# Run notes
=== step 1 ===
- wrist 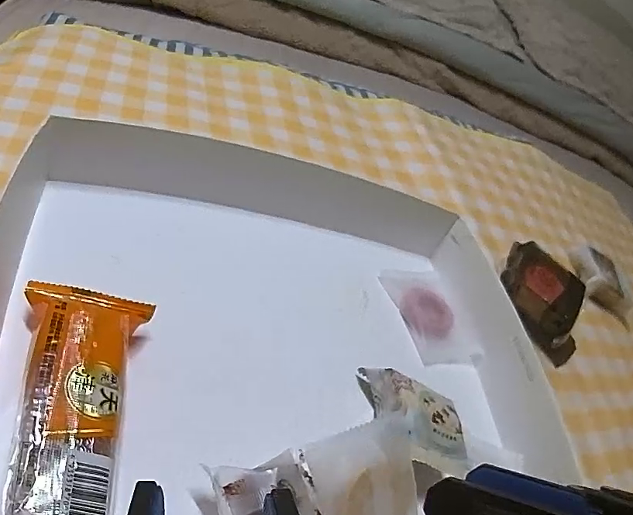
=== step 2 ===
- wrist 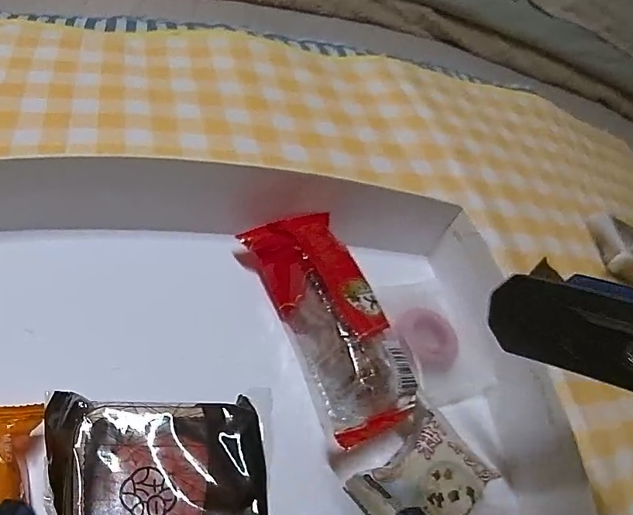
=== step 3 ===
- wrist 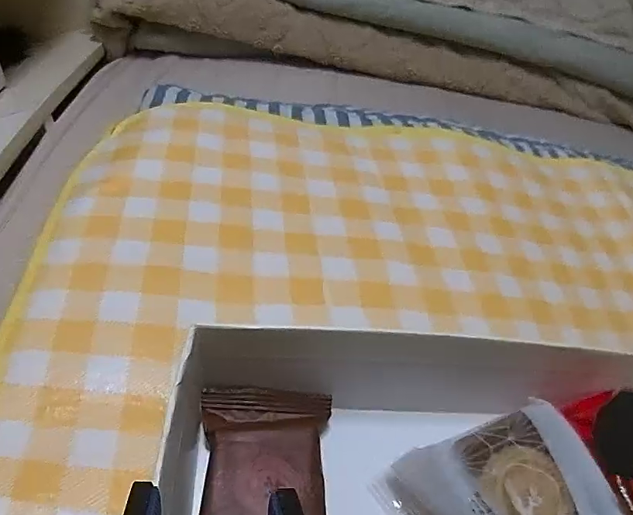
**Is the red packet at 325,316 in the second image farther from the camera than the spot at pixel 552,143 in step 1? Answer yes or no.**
no

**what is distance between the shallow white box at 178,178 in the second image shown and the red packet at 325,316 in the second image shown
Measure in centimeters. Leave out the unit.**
10.2

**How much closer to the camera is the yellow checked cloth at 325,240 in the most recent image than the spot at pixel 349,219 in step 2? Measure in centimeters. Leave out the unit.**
6.3

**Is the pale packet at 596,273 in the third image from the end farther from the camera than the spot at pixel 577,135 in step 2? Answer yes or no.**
no

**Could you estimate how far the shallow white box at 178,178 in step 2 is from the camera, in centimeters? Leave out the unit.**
24.1

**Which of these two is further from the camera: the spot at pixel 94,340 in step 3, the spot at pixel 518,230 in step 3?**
spot at pixel 518,230 in step 3

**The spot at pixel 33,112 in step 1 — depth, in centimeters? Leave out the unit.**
32.1

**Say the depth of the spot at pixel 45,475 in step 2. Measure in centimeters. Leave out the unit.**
15.0

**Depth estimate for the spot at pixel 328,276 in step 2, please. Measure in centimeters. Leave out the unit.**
24.2

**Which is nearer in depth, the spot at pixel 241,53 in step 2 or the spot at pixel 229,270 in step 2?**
spot at pixel 229,270 in step 2

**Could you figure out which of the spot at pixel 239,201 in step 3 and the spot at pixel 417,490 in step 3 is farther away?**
spot at pixel 239,201 in step 3

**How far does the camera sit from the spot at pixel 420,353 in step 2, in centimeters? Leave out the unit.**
26.8

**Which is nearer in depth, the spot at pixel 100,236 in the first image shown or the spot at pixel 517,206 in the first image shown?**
spot at pixel 100,236 in the first image shown

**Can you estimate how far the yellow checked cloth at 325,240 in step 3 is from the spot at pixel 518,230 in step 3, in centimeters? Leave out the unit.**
12.4

